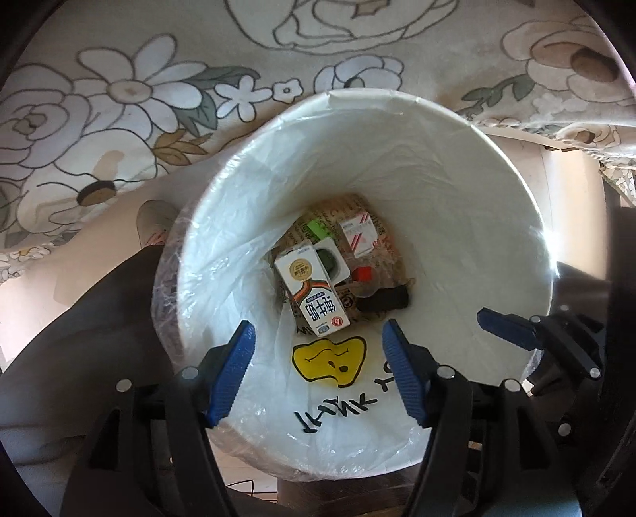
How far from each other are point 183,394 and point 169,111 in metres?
0.109

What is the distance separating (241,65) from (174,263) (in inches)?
3.44

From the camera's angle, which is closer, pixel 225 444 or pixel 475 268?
pixel 225 444

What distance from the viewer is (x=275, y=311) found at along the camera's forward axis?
0.252 metres

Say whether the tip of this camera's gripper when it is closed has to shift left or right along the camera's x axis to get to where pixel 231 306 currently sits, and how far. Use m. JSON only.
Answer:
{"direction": "left", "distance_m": 0.059}

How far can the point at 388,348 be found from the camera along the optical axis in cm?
11.0

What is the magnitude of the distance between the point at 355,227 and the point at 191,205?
270mm

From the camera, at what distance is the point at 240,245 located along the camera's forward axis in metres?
0.151

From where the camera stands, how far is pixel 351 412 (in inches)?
7.79

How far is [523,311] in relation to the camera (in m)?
0.147

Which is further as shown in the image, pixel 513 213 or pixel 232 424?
pixel 513 213

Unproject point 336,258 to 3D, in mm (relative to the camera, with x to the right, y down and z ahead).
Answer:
(21, -8, 331)

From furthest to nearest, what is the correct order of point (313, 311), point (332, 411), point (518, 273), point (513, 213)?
point (313, 311)
point (332, 411)
point (518, 273)
point (513, 213)

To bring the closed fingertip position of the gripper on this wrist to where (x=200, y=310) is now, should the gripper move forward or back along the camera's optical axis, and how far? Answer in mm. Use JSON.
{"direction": "back", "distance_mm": 20}

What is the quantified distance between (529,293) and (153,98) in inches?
10.20

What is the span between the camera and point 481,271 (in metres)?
0.193

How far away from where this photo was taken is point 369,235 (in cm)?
34.3

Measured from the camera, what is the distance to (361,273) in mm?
352

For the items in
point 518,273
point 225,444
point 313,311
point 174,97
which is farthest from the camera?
point 313,311

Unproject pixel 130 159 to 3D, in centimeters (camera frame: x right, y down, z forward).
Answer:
(-9.2, -5.1, 8.3)

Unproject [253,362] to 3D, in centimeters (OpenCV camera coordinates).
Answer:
(-4.8, 7.0, 16.0)

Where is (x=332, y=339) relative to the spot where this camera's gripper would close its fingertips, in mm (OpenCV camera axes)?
(16, 63, 181)

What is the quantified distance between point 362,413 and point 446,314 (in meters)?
0.142

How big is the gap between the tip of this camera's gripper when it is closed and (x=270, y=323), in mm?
107

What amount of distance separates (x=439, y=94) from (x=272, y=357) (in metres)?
0.223

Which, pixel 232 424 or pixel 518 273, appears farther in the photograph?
pixel 518 273

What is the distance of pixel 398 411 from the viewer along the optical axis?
185 millimetres
